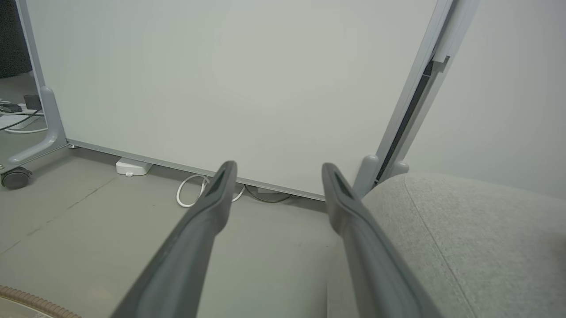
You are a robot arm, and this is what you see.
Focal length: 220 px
Question: What's the camera's distance to the point at (x=184, y=163)? (Unit: centimeters) Answer in JSON.
Answer: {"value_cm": 66.7}

Question: Roughly how far is the point at (x=441, y=40) from the point at (x=504, y=294) in the actual scene? (Unit: centimeters) Answer in JSON.
Answer: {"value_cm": 49.5}

Question: Give the depth of the point at (x=442, y=145) relative to the camera. (Unit: centimeters) Answer in JSON.
Answer: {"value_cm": 54.0}

